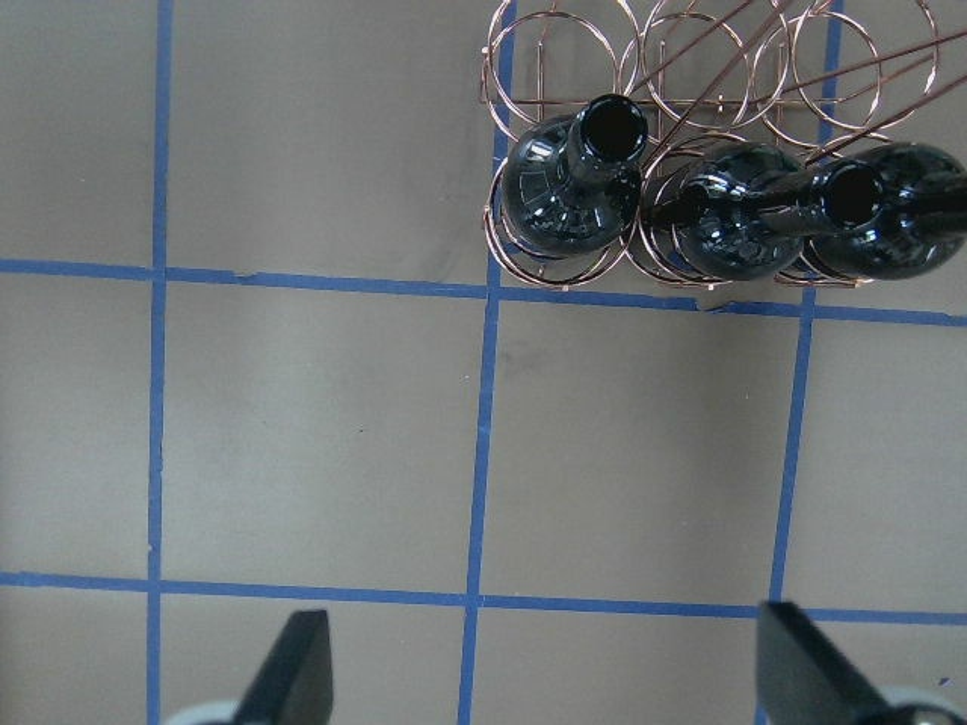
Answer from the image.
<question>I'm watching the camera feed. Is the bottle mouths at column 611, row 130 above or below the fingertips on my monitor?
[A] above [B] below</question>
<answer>[A] above</answer>
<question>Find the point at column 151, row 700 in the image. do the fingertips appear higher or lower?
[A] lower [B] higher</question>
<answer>[B] higher</answer>
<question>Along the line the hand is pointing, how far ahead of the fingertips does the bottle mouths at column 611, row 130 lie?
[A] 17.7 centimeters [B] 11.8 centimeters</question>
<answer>[B] 11.8 centimeters</answer>
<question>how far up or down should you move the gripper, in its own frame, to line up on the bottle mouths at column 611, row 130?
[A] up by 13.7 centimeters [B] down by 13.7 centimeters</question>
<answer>[A] up by 13.7 centimeters</answer>
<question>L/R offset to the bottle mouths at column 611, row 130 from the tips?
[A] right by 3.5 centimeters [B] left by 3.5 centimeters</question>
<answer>[A] right by 3.5 centimeters</answer>
